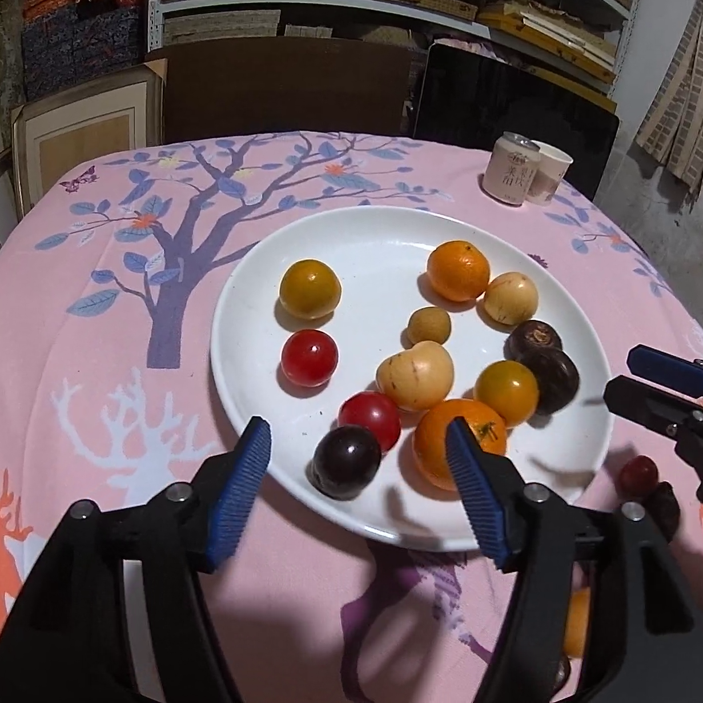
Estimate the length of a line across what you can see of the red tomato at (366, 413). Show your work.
Physical size ~ 3.0 cm
Opposite edges: (346, 401), (399, 434)
Size in pixels = sqrt((399 - 346)**2 + (434 - 401)**2) = 62 px
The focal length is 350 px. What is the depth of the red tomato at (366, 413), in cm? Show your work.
Depth = focal length * physical size / size in pixels = 350 * 3.0 / 62 = 16.9 cm
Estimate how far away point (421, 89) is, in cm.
95.5
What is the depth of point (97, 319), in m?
0.20
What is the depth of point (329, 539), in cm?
14.8
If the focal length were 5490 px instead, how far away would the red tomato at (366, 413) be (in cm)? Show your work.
Depth = focal length * physical size / size in pixels = 5490 * 3.0 / 62 = 265.6 cm
